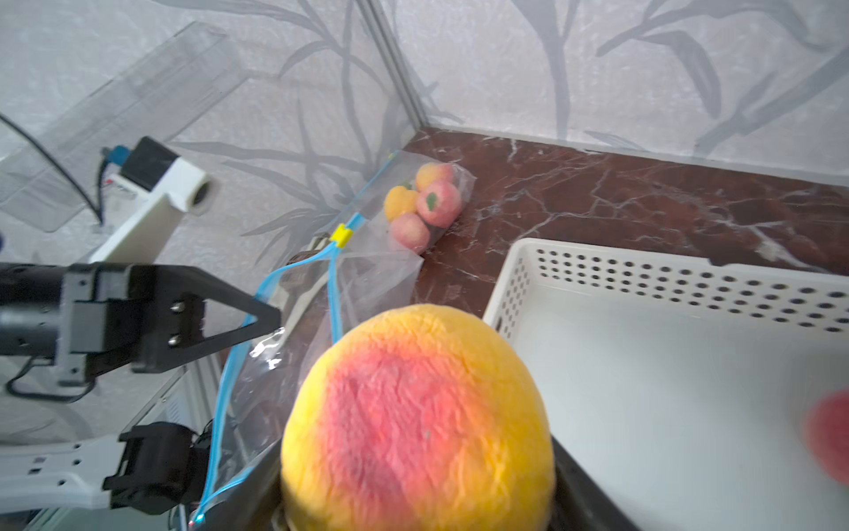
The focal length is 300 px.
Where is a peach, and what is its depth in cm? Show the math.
Location: (437, 203)
Endpoints: (425, 221), (454, 186)
Span in the image = √((454 - 425)² + (221 - 186)²) = 45 px
Real span ≈ 7.3 cm
Depth = focal length · real span / span in the image = 300 · 7.3 / 45 = 48.7 cm
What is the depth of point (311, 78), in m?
0.631
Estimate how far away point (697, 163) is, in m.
0.414
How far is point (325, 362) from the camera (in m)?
0.077
